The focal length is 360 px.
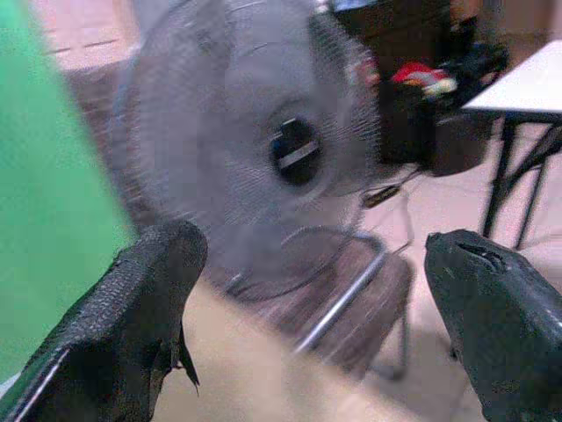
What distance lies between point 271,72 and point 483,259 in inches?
17.21

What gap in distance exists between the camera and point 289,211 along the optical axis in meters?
0.512

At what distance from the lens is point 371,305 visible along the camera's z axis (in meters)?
0.672

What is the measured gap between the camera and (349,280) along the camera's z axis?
2.370 feet

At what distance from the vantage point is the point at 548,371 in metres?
0.068

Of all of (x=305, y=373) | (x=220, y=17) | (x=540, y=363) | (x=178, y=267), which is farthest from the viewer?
(x=220, y=17)

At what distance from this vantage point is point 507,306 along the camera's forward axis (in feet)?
0.221

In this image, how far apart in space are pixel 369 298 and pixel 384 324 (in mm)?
56

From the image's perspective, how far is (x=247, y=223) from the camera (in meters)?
0.481

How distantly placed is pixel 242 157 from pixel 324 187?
0.135m

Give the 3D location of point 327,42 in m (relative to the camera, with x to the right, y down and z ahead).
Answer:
(0.058, -0.225, 0.477)

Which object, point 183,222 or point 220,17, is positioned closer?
point 183,222

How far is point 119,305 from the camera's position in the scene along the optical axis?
62 millimetres

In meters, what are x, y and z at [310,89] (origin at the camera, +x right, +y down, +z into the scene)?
(0.035, -0.166, 0.488)

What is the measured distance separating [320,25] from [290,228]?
27.5 centimetres

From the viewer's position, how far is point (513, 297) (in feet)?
0.216

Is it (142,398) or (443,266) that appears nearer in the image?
(142,398)

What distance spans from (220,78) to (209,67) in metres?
0.019

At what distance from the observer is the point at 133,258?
69 millimetres

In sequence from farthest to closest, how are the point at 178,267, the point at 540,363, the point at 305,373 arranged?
the point at 305,373
the point at 178,267
the point at 540,363

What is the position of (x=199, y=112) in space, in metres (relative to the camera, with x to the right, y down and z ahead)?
(-0.101, -0.118, 0.429)

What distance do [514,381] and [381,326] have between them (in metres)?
0.645

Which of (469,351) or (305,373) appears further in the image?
(305,373)
